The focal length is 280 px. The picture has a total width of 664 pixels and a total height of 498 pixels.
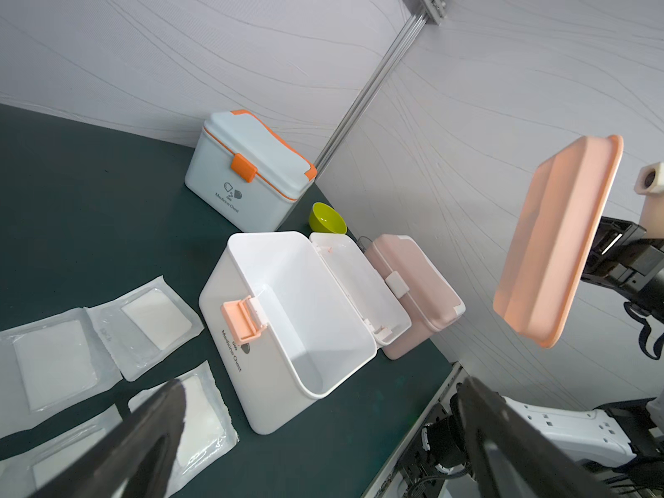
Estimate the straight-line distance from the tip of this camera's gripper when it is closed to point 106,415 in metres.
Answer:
0.30

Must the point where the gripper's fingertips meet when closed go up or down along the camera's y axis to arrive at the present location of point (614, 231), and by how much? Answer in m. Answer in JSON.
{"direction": "up", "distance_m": 0.067}

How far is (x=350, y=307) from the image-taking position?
41.7 cm

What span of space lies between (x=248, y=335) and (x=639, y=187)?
0.50 metres

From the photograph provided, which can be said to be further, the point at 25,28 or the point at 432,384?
the point at 432,384

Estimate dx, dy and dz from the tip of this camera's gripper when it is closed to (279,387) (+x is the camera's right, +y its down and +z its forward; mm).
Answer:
(-52, 89, 202)

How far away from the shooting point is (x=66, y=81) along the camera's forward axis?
1.457ft

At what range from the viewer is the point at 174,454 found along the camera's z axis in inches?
3.48

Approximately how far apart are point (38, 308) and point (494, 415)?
0.42m

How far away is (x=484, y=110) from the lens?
2.270ft

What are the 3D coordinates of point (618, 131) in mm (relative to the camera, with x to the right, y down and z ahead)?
(555, -214, 556)

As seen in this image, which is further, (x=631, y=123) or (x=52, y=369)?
(x=631, y=123)

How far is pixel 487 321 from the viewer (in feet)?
2.37

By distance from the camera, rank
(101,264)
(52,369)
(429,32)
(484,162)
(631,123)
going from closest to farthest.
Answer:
(52,369)
(101,264)
(631,123)
(484,162)
(429,32)

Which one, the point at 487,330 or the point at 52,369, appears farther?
the point at 487,330

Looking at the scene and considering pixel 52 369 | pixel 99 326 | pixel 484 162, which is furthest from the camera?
pixel 484 162

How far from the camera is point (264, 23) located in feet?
1.83

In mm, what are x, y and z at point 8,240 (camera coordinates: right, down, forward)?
(-378, -9, 311)

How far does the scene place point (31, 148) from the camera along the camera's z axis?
0.40 metres

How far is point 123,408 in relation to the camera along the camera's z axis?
285 mm

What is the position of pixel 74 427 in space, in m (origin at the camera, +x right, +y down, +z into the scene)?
(-0.241, 0.156, 0.254)

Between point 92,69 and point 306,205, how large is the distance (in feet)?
1.73

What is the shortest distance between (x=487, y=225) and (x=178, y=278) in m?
0.69

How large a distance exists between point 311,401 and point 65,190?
443 millimetres

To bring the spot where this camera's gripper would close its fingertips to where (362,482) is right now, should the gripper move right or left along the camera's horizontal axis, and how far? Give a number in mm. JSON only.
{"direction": "right", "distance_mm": 45}

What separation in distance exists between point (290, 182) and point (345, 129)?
49.6 centimetres

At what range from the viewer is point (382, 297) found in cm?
55.1
